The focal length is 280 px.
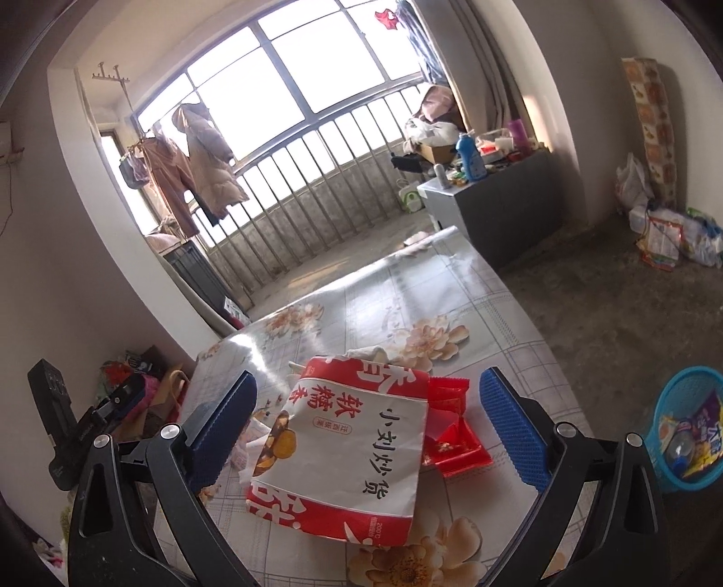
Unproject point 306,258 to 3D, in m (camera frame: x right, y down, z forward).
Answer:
(-0.578, -0.352, 2.477)

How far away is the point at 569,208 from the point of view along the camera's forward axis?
1.061 meters

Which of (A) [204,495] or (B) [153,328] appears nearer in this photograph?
(A) [204,495]

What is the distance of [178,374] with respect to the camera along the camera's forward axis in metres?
1.092

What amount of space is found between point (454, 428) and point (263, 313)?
2017 mm

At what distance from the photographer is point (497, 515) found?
139 mm

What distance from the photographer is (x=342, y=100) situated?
1916mm

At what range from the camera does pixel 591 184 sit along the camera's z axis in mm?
881

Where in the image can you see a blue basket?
(687, 429)

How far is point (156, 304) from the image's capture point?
3.525 ft

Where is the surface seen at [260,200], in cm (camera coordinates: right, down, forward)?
(-93.6, -82.8, 214.5)

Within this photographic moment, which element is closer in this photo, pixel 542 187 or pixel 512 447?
pixel 512 447

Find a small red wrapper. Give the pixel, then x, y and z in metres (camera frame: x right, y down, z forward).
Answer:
[452,429], at (0.067, 0.108, 0.202)

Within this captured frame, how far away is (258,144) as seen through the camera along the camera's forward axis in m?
2.017

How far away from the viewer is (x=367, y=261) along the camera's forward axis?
5.974 feet

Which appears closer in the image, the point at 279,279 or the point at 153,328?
the point at 153,328

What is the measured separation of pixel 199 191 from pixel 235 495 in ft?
5.966

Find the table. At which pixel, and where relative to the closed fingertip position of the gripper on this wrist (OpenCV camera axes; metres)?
(407, 289), offset (0.058, -0.048, 0.305)

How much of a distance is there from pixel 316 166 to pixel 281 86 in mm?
861

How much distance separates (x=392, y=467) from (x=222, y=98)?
278.2 centimetres
